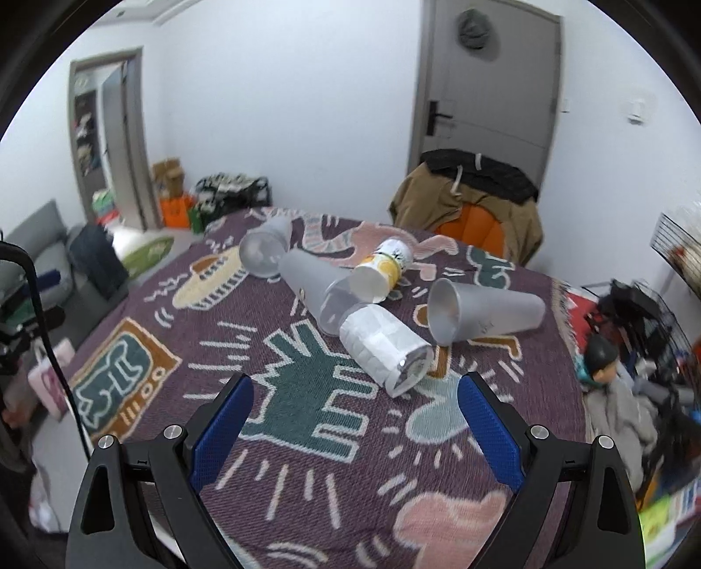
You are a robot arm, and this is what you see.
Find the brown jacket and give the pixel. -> (473, 197)
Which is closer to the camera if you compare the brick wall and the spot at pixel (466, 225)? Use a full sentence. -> I can't tell, because I don't see any brick wall.
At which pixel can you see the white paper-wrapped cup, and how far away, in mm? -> (386, 345), 267 millimetres
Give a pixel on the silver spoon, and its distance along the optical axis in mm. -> I can't find the silver spoon in this picture.
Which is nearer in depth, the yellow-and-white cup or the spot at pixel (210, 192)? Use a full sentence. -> Between the yellow-and-white cup and the spot at pixel (210, 192), the one closer to the camera is the yellow-and-white cup.
